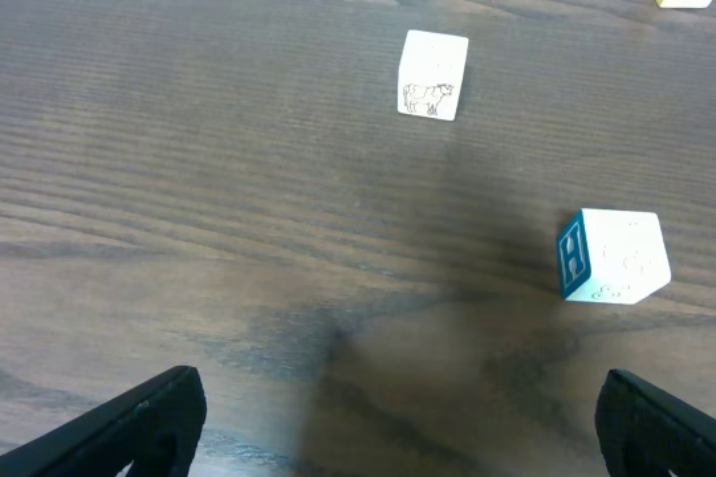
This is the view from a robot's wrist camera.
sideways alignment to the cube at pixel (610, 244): 8.3 cm right
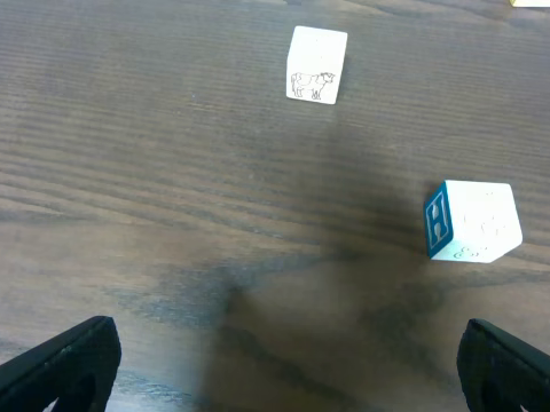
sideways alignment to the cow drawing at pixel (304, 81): 1.1 cm right
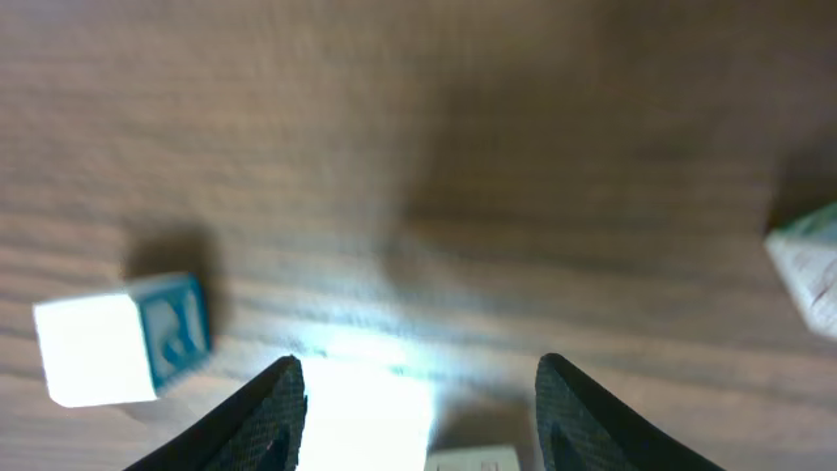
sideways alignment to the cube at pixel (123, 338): 8.0 cm left
